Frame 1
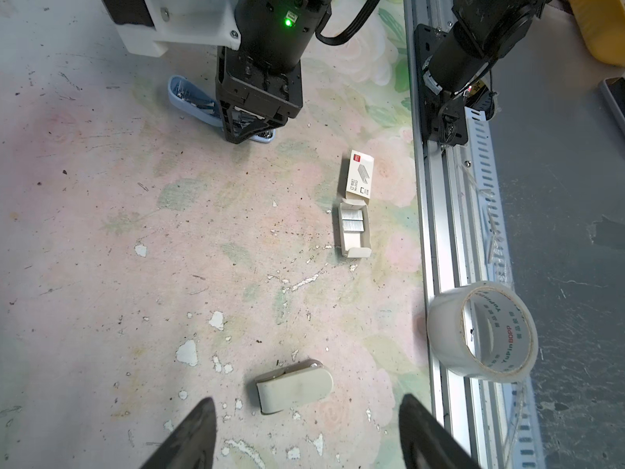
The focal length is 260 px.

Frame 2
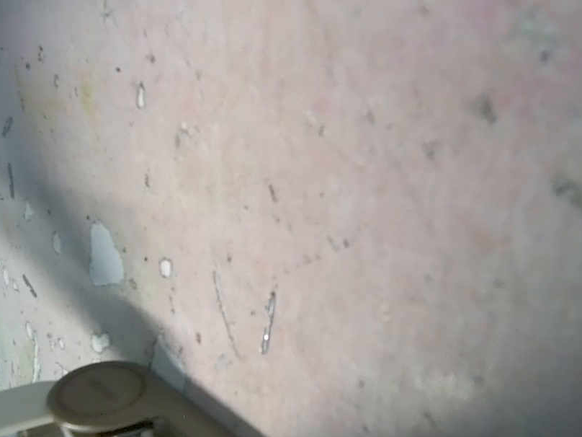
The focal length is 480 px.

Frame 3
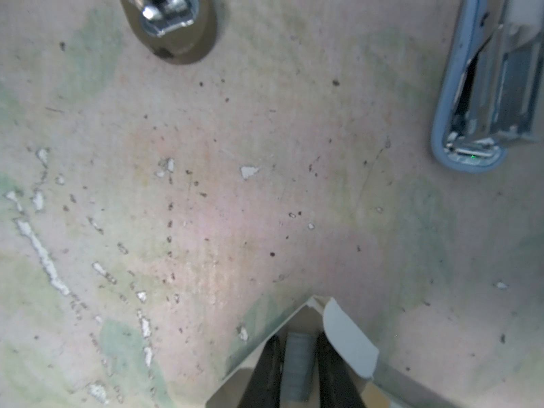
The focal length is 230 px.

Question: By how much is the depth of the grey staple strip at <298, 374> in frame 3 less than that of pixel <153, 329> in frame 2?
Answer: 3.8 centimeters

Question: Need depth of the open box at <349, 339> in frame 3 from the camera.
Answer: About 8.6 centimeters

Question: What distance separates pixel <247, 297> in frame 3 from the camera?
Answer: About 9.5 centimeters

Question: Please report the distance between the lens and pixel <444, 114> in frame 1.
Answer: About 38.6 centimeters

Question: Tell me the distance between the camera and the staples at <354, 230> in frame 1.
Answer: About 30.3 centimeters

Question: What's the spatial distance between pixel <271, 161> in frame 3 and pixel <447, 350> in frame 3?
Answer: About 10.6 centimeters

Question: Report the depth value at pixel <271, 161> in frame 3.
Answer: About 9.0 centimeters

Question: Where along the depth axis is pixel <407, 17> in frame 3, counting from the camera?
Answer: About 8.2 centimeters

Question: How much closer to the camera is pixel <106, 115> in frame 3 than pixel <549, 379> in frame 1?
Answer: 21.9 centimeters

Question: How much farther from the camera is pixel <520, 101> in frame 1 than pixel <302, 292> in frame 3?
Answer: 37.5 centimeters

